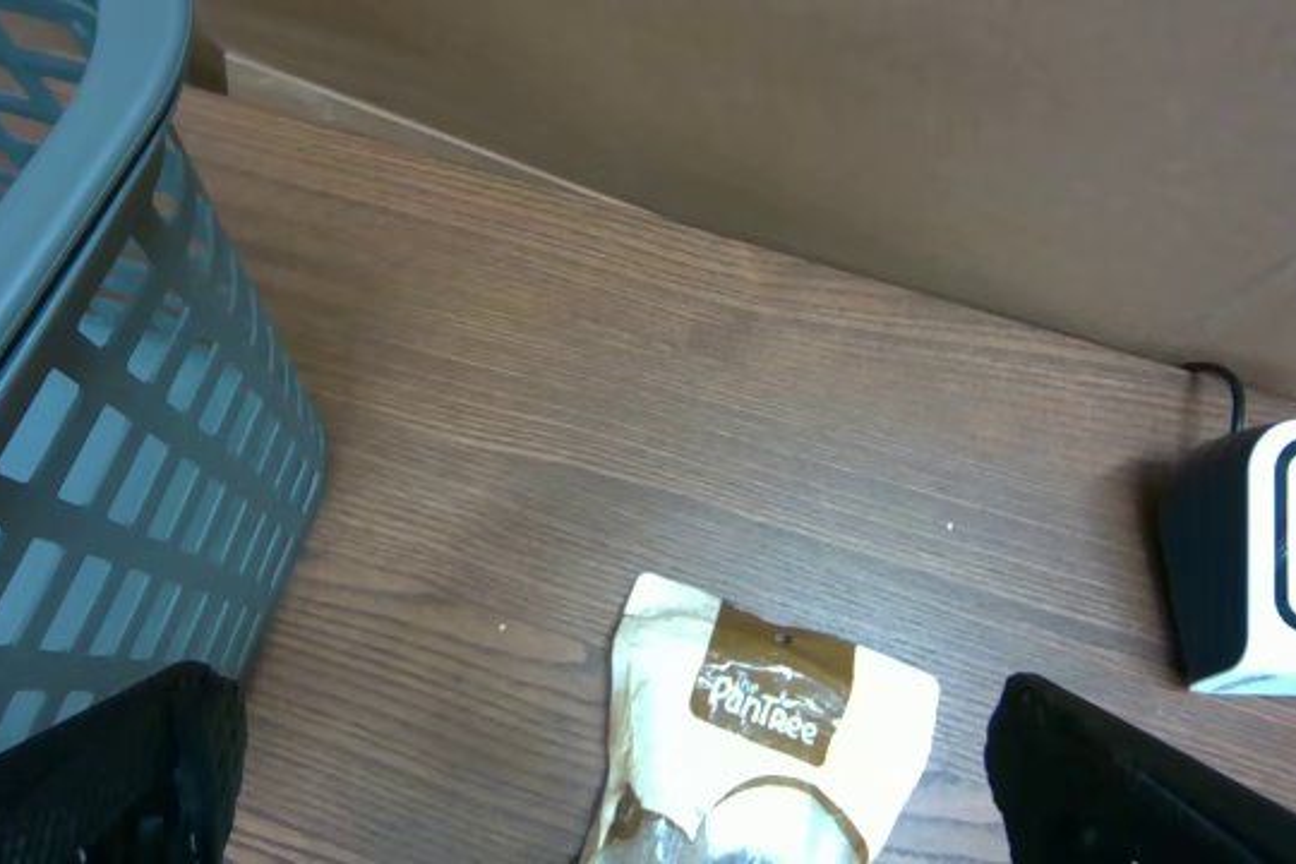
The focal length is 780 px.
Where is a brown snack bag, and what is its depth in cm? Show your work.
Pixel: (774, 721)
Opposite edges: (610, 717), (924, 762)
Size in the image = √((924 - 610)² + (762 - 717)²) = 317 px
Physical size ≈ 14.8 cm
Distance = focal length · physical size / size in the image = 780 · 14.8 / 317 = 36.4 cm
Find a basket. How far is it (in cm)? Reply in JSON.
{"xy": [80, 430], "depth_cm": 18.7}
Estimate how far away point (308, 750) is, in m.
0.37
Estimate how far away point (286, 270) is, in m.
0.47
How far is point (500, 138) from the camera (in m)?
0.52
